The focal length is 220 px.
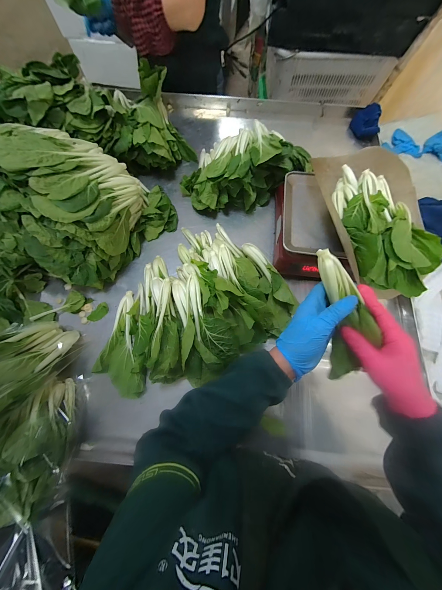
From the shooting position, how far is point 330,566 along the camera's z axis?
17.9 centimetres

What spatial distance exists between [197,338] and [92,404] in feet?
0.991

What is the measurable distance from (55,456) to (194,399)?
329mm

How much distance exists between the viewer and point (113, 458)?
1.540 feet

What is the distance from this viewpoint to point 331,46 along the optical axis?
894 mm

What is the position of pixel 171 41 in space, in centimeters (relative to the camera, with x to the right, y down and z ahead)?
(-14.9, -77.2, 65.6)

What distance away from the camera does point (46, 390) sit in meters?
0.458

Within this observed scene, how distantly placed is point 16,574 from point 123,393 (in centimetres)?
31.5

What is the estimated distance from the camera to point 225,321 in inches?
18.69

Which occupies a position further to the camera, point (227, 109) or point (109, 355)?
point (227, 109)

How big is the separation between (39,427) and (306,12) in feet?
5.052

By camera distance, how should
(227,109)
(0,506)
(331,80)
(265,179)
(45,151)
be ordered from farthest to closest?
(331,80) > (227,109) > (265,179) > (45,151) > (0,506)

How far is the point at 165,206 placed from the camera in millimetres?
648

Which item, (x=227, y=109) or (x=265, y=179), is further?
(x=227, y=109)

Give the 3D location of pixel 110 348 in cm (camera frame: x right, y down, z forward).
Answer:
(-27.1, 13.2, 52.7)

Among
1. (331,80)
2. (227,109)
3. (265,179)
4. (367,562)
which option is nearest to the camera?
(367,562)

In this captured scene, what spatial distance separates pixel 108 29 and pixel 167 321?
3.439 ft

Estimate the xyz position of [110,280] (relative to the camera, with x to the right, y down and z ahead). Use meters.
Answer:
(-0.304, -0.040, 0.592)

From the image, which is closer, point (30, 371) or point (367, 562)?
point (367, 562)

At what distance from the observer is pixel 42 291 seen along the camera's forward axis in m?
0.593

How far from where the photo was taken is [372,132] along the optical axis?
0.731 meters

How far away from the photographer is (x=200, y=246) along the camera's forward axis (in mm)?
617

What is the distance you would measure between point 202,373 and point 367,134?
0.947 m
